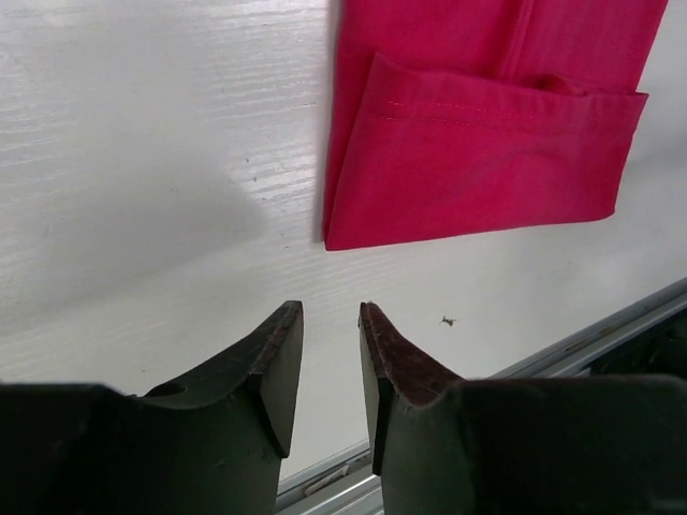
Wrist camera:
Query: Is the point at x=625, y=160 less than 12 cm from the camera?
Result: No
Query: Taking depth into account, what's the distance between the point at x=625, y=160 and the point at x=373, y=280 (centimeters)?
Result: 18.9 cm
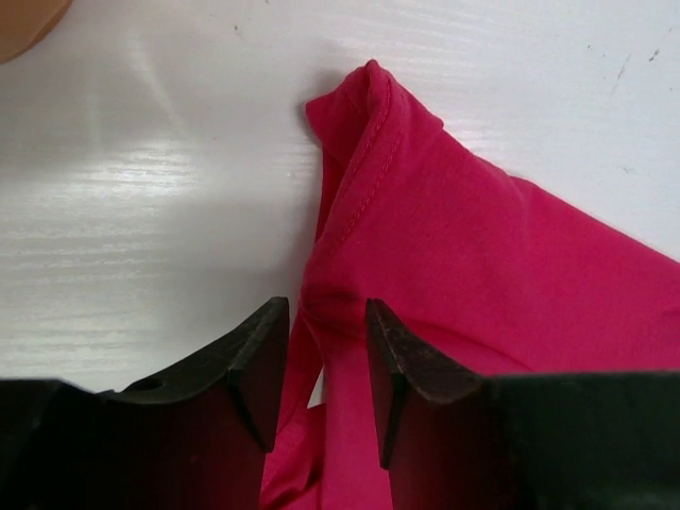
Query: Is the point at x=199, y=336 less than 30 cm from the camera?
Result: Yes
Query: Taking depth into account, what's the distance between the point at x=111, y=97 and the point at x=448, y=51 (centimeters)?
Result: 12.4 cm
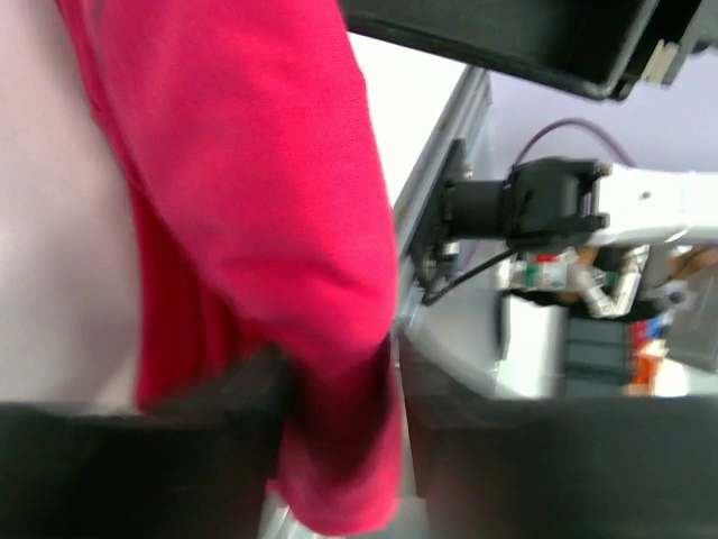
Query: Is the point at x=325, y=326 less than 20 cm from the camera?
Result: Yes
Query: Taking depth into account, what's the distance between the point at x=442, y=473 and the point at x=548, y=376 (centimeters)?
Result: 263.5 cm
